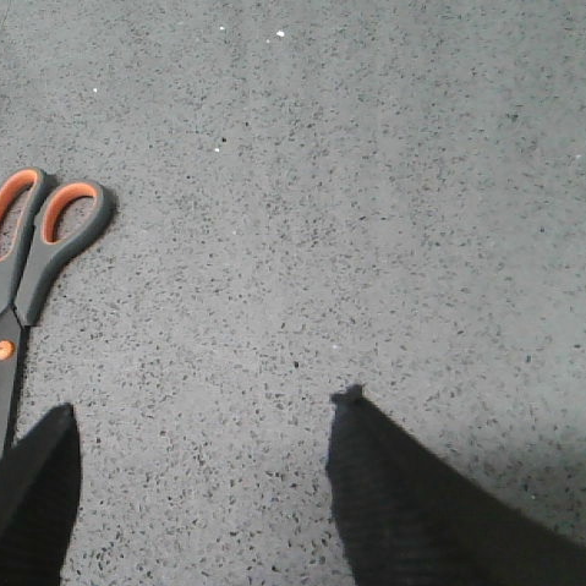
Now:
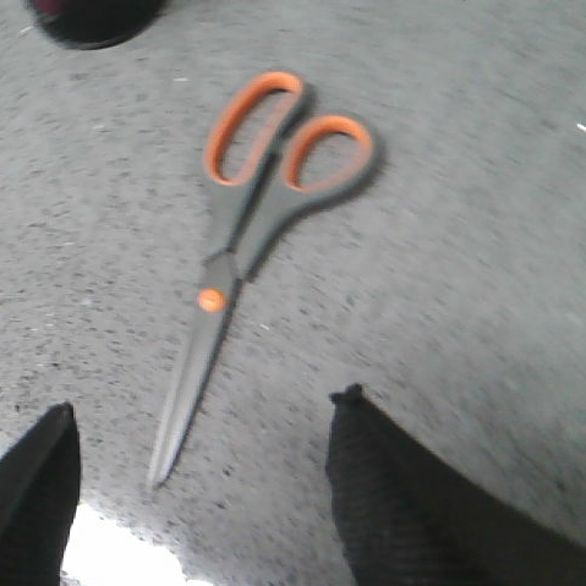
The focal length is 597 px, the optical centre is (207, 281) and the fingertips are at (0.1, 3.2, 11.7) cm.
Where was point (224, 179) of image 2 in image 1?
out of view
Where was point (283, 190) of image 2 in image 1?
[44, 248]
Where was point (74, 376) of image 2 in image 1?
out of view
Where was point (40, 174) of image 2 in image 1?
out of view
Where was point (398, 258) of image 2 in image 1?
[141, 263]
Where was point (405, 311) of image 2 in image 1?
[156, 296]
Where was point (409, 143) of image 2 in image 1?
[131, 186]
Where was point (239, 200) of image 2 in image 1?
[11, 267]
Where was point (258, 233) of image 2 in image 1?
[31, 285]
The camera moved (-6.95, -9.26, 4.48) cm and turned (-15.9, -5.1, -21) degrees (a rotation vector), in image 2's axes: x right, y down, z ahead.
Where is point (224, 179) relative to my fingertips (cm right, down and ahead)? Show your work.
In image 1: out of view, so can't triangulate
Depth ≈ 28.5 cm
Right of the camera = (x − centre x) × depth ÷ focal length = (224 − 207) × 28.5 ÷ 597 = 0.8 cm
Down from the camera = (y − centre y) × depth ÷ focal length = (179 − 281) × 28.5 ÷ 597 = -4.9 cm
Offset = (right, down, depth) − fingertips = (0.8, -4.9, 28.5) − (0.1, 3.2, 11.7) = (0.7, -8.1, 16.8) cm
Between the fingers? no
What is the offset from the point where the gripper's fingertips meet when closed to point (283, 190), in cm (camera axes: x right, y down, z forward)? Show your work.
In image 1: (44, 248)
Lens distortion: small
Without the rotation = (44, 248) rotated by (15.9, 5.1, 21) degrees = (145, 30)
Parallax in y = 30 − 190 = -160 px
Pixels from centre = 30 − 281 = -251 px
Depth = (focal length × move down − pixels from centre × move ahead) ÷ parallax = (597 × (-9.26) − (-251) × 4.48) ÷ (-160) = (-5528.22 − (-1124.48)) ÷ (-160) = -4403.74 ÷ (-160) = 27.5 cm
Right of the camera = (x − centre x) × depth ÷ focal length = (283 − 207) × 27.5 ÷ 597 = 3.5 cm
Down from the camera = (y − centre y) × depth ÷ focal length = (190 − 281) × 27.5 ÷ 597 = -4.2 cm
Offset = (right, down, depth) − fingertips = (3.5, -4.2, 27.5) − (0.1, 3.2, 11.7) = (3.4, -7.4, 15.8) cm
Between the fingers? no
